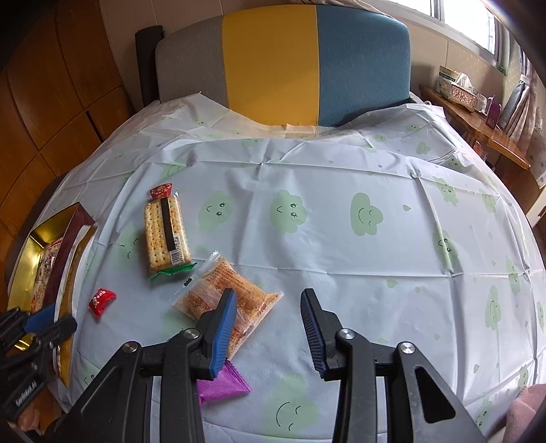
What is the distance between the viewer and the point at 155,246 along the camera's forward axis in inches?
8.35

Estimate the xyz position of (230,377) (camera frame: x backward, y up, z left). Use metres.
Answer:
(-0.143, -0.115, 0.031)

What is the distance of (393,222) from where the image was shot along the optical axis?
0.753 ft

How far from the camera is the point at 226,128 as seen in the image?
0.621 metres

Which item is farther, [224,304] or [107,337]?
[107,337]

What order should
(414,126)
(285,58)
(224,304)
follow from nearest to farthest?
(224,304)
(414,126)
(285,58)

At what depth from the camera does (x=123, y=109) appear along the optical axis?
95.6 cm

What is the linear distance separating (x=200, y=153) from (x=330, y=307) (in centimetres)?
31.6

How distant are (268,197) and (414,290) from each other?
0.207 metres

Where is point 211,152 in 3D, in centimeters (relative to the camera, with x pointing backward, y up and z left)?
(-33.5, 14.9, 9.8)

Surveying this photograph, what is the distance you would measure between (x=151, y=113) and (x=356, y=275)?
0.857m

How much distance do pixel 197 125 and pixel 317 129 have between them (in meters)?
0.438

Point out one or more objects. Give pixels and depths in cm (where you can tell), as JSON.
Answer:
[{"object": "orange biscuit packet", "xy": [218, 293]}, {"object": "cracker sleeve", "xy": [167, 231], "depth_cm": 21.9}, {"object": "tissue box", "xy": [457, 88]}, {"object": "small red candy", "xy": [101, 300], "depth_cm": 18.3}, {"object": "purple packet", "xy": [221, 385], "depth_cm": 13.5}, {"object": "red packet", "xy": [162, 191], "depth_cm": 27.3}]

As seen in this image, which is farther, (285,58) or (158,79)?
(158,79)

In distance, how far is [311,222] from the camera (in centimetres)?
24.0

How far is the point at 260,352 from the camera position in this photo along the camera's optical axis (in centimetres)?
16.6

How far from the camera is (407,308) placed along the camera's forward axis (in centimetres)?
17.0

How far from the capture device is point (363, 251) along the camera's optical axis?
0.213m
